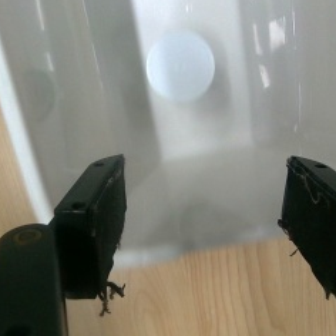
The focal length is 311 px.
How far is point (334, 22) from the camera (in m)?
0.224
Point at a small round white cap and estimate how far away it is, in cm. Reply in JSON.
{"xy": [180, 64], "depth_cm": 22.2}
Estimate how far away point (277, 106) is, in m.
0.245
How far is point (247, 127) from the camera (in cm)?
24.8
